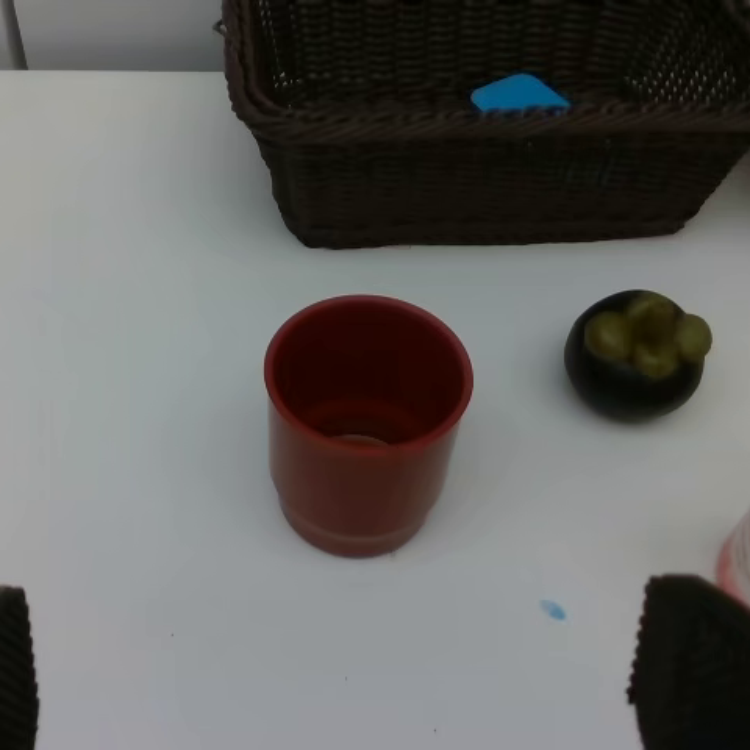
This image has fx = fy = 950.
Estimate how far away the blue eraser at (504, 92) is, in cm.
57.0
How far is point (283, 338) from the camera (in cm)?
37.3
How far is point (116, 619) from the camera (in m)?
0.389
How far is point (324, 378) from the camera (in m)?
0.415
